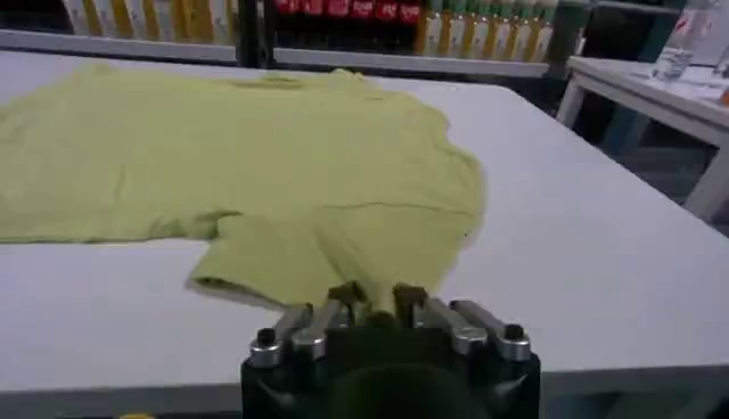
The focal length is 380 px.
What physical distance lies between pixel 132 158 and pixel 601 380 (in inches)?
15.92

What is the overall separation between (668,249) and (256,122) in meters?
0.422

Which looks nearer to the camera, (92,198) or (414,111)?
(92,198)

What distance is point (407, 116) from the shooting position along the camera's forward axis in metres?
0.499

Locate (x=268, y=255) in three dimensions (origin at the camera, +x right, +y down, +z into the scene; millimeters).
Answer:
(-67, 26, 251)

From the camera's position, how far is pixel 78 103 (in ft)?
1.444

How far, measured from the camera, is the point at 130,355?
0.185 meters

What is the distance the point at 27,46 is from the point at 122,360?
48.86 inches

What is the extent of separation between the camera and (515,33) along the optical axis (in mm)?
1170

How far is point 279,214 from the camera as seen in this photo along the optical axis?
0.291 metres

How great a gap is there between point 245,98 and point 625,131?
247.0cm

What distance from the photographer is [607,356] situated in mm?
211

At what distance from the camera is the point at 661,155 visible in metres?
2.499

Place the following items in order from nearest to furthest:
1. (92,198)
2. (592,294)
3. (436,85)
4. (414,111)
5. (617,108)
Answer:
1. (592,294)
2. (92,198)
3. (414,111)
4. (436,85)
5. (617,108)

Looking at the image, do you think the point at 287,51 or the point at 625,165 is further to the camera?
the point at 625,165

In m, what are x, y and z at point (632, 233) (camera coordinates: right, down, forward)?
(0.228, 0.015, 0.323)

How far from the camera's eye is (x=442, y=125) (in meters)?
0.486
